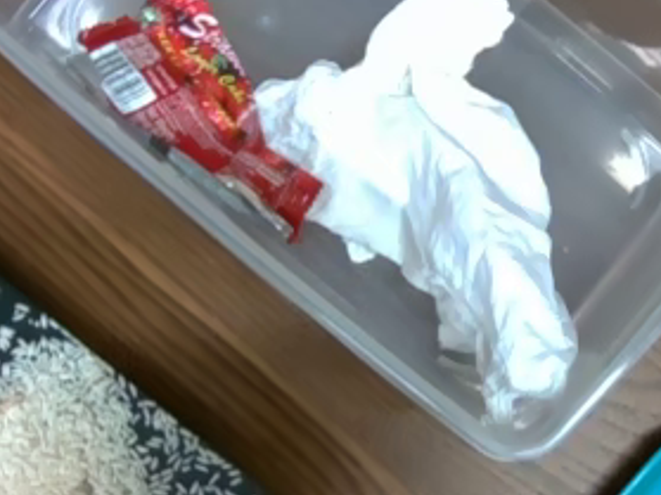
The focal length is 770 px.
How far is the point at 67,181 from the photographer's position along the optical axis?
0.392m

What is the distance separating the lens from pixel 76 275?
1.259 feet

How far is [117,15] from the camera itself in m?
0.405

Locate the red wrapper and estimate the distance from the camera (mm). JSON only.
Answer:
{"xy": [200, 98], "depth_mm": 369}

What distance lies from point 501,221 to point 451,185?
2.7 cm

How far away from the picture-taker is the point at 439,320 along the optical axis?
1.190 ft

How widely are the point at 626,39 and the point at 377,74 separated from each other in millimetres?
114

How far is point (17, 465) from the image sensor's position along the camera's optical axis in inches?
14.38

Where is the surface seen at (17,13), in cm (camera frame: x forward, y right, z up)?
(40.1, -14.6, 11.0)

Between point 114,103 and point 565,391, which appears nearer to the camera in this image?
point 565,391

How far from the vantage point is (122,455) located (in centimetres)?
36.2

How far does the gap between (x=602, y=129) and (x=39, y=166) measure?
0.275 m

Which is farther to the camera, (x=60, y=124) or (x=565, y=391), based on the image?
(x=60, y=124)

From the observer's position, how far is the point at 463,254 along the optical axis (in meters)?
0.307

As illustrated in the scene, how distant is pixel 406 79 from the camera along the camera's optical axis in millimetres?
346

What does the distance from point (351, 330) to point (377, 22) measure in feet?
0.550

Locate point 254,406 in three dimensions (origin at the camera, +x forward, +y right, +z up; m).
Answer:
(0.367, -0.034, -0.075)

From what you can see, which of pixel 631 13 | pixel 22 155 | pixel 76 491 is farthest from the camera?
pixel 22 155

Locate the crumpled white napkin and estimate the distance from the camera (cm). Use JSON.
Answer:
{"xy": [446, 193], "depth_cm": 31.9}
